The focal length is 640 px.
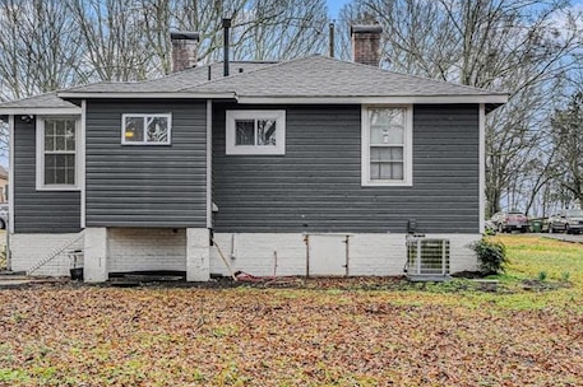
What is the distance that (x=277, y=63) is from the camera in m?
15.0

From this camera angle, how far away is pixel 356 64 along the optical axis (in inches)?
549

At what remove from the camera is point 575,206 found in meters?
44.1

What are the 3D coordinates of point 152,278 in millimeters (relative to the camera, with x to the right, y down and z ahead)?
(-2505, 1525, 11430)

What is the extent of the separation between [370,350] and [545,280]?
6.72 metres

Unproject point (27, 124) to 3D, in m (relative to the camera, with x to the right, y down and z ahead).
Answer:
(-5.13, -1.35, 12.10)

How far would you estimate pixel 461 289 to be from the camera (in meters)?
10.8

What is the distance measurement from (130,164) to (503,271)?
23.7 ft

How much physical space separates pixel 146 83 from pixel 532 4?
66.8ft

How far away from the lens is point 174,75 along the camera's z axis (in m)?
13.6

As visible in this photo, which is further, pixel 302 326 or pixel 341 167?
pixel 341 167

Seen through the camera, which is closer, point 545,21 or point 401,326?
point 401,326

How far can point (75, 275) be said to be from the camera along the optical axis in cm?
1158

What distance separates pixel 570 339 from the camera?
7.47m

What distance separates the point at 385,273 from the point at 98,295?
5.39 meters

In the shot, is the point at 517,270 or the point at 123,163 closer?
the point at 123,163

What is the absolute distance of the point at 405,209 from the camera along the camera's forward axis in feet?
39.9

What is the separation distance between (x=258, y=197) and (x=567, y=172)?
35.7 metres

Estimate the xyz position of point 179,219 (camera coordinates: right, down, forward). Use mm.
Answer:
(-1955, 454, 11039)

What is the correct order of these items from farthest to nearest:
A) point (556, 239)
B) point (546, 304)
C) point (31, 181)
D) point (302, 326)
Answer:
point (556, 239)
point (31, 181)
point (546, 304)
point (302, 326)

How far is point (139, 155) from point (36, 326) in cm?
423

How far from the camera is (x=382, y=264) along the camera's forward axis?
12.3 metres

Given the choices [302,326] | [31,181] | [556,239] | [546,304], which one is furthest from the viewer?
[556,239]
